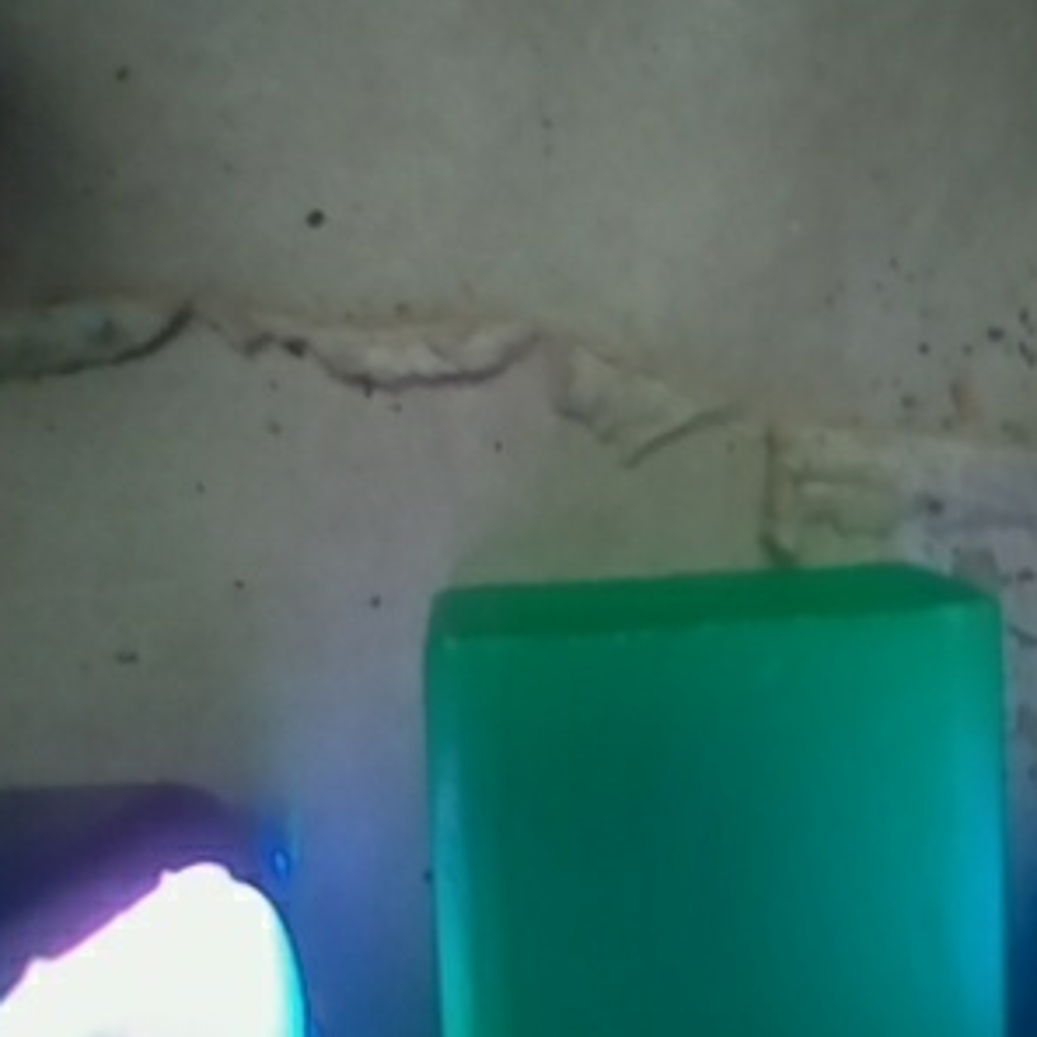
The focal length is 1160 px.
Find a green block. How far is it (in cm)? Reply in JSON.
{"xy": [717, 790], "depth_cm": 5.9}
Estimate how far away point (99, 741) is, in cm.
6.3
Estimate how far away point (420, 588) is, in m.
0.067
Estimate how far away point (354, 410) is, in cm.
6.6
